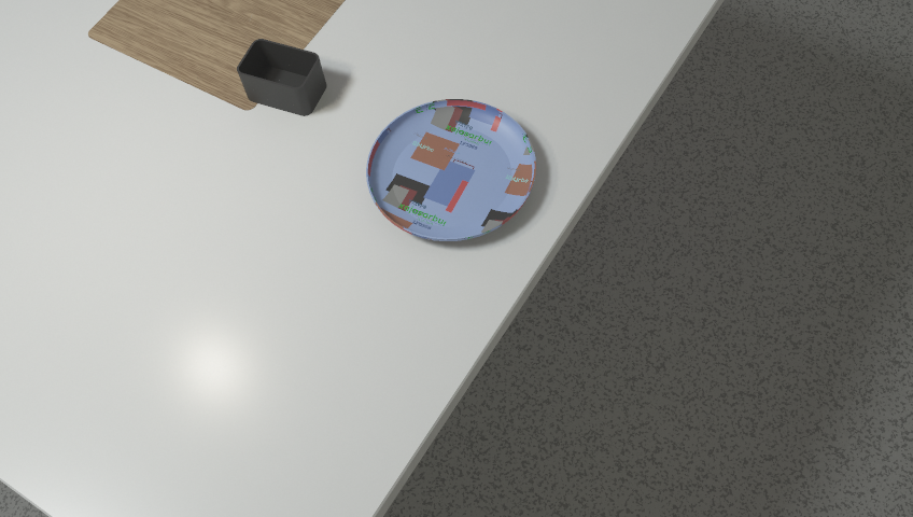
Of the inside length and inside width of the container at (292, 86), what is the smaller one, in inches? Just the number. 2
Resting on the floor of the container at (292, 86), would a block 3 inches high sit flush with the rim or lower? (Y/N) N.
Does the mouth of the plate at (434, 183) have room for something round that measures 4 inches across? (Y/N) Y.
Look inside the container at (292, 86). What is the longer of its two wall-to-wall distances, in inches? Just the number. 3
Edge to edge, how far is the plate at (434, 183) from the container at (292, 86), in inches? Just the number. 4
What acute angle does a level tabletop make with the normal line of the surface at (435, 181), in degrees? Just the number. 90
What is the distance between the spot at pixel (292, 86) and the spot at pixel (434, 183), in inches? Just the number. 9
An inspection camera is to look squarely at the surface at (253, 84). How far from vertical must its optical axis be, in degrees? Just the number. 90
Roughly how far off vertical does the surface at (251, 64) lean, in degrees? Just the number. 0
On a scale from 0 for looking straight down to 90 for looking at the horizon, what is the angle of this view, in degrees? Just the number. 30
